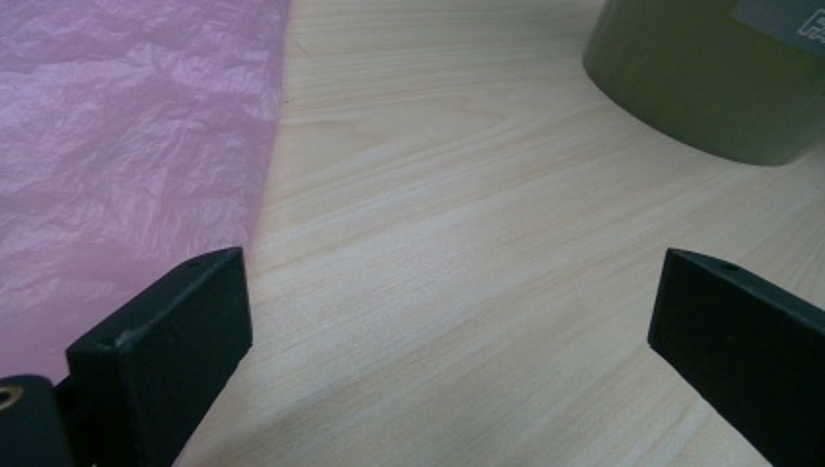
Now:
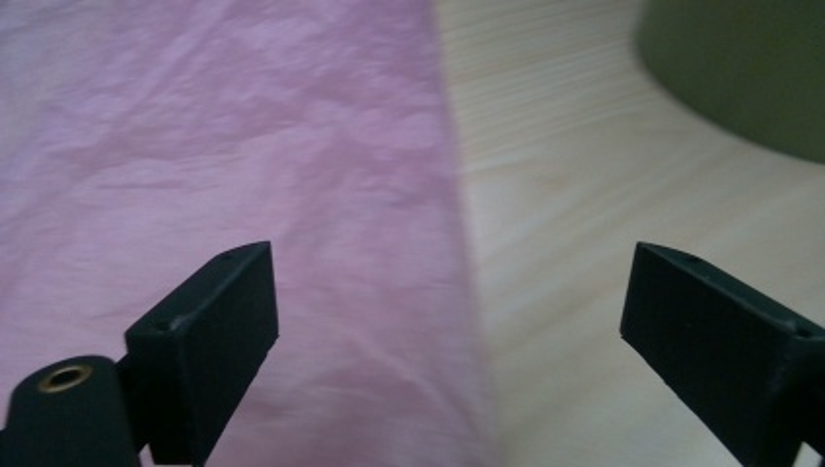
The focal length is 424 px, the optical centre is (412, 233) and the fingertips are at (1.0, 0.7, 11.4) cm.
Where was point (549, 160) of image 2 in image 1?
[372, 121]
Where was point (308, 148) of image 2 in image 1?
[118, 80]
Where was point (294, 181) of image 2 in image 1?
[94, 108]
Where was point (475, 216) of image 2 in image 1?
[284, 159]
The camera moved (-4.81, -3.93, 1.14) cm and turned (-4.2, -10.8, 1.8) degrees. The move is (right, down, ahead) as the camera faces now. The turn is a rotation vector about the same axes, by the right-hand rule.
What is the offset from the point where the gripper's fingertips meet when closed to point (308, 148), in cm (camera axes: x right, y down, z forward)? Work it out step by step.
Match in image 1: (118, 80)
Lens distortion: small
With the camera's turn undone = (118, 80) rotated by (4.2, 10.8, -1.8) degrees = (213, 69)
Parallax in x = 213 - 308 = -95 px
Pixels from centre = 213 - 412 = -199 px
Depth = (focal length * move right - pixels from centre * move ahead) / parallax = (424 * (-4.81) - (-199) * 1.14) / (-95) = (-2039.44 - (-226.86)) / (-95) = -1812.58 / (-95) = 19.1 cm
Right of the camera = (x - centre x) * depth / focal length = (308 - 412) * 19.1 / 424 = -4.7 cm
Down from the camera = (y - centre y) * depth / focal length = (148 - 233) * 19.1 / 424 = -3.8 cm
From the fingertips = (right, down, depth) - fingertips = (-4.7, -3.8, 19.1) - (1.0, 0.7, 11.4) = (-5.7, -4.5, 7.7) cm
Between the fingers? no
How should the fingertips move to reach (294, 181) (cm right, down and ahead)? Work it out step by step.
Match in image 1: (94, 108)
Lens distortion: small
With the camera's turn undone = (94, 108) rotated by (4.2, 10.8, -1.8) degrees = (196, 98)
Parallax in x = 196 - 294 = -98 px
Pixels from centre = 196 - 412 = -216 px
Depth = (focal length * move right - pixels from centre * move ahead) / parallax = (424 * (-4.81) - (-216) * 1.14) / (-98) = (-2039.44 - (-246.24)) / (-98) = -1793.2 / (-98) = 18.3 cm
Right of the camera = (x - centre x) * depth / focal length = (294 - 412) * 18.3 / 424 = -5.1 cm
Down from the camera = (y - centre y) * depth / focal length = (181 - 233) * 18.3 / 424 = -2.2 cm
From the fingertips = (right, down, depth) - fingertips = (-5.1, -2.2, 18.3) - (1.0, 0.7, 11.4) = (-6.1, -2.9, 6.9) cm
Between the fingers? no
